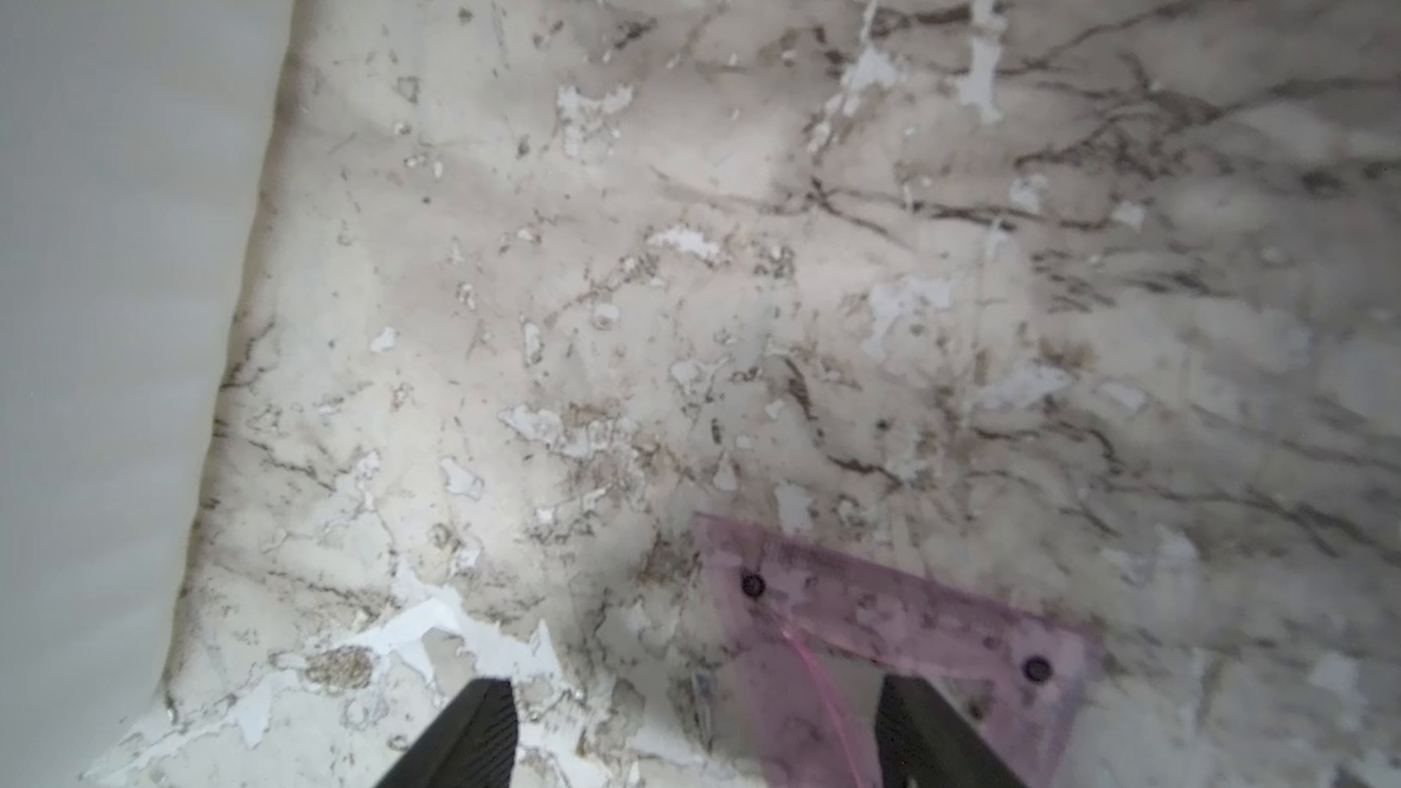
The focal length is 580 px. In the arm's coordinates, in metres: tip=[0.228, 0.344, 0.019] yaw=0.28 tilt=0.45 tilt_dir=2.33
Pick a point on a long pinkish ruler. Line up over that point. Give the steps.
Long pinkish ruler: pixel (801, 598)
Going straight down, the gripper lands at: (700, 676)
Offset right in the image ≈ 0.018 m
Offset up in the image ≈ 0.016 m
Image right, in the arm's axes = (cos(yaw), sin(yaw)) = (cos(0.28), sin(0.28)) = (0.961, 0.276)
Image up, in the arm's axes = (-sin(yaw), cos(yaw)) = (-0.276, 0.961)
Move = offset right × image right + offset up × image up = 0.018 × (0.961, 0.276) + 0.016 × (-0.276, 0.961) = (0.013, 0.020) m
Target = tip + move = (0.228, 0.344) + (0.013, 0.020) = (0.241, 0.364) m
Length of the move = √(0.013² + 0.020²) = 0.024 m
Lined up already (within 0.02 m)? 0.024 ≥ 0.02, so no
